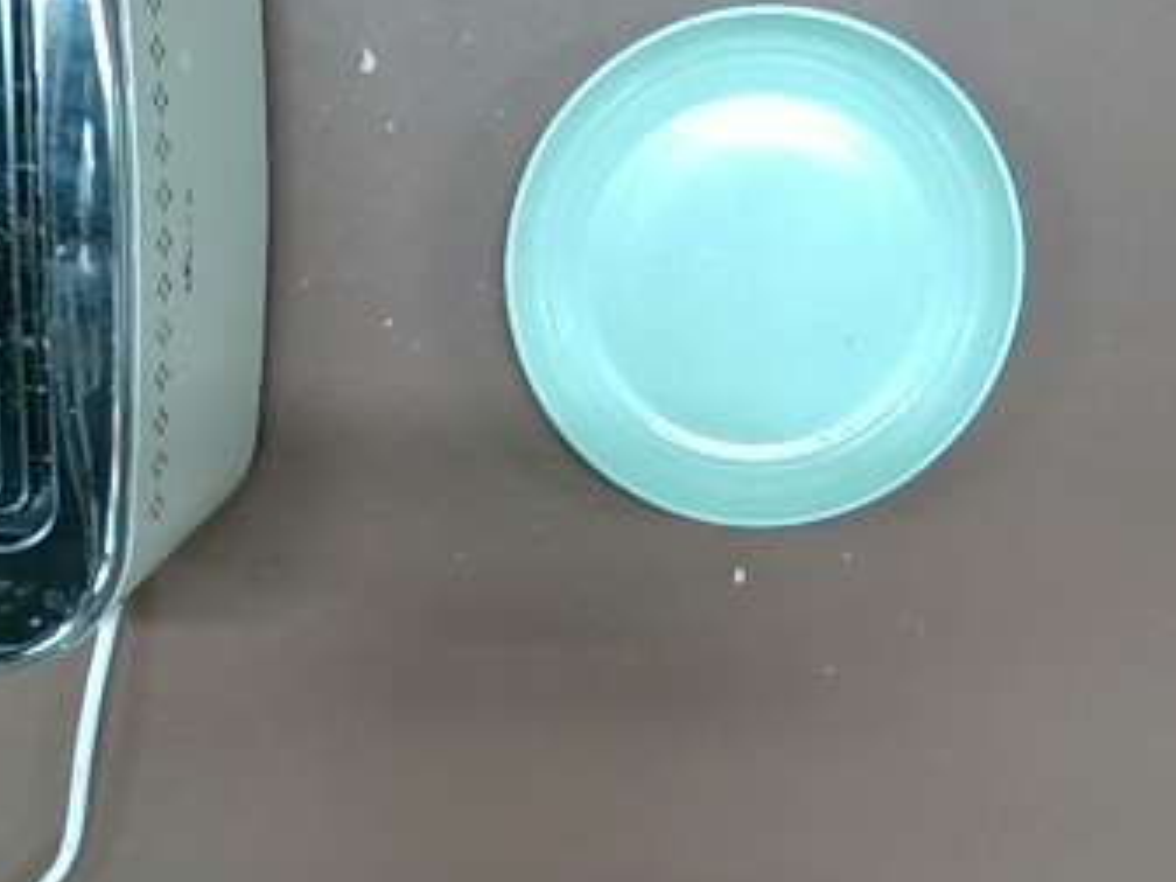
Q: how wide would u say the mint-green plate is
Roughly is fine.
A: Around 196 mm
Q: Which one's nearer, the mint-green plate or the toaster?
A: The toaster
